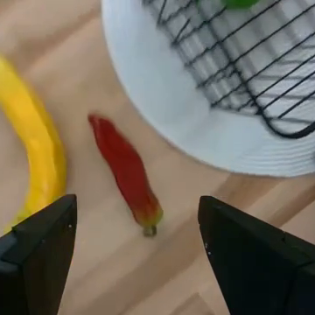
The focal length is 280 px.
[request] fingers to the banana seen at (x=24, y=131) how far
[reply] 19.0 cm.
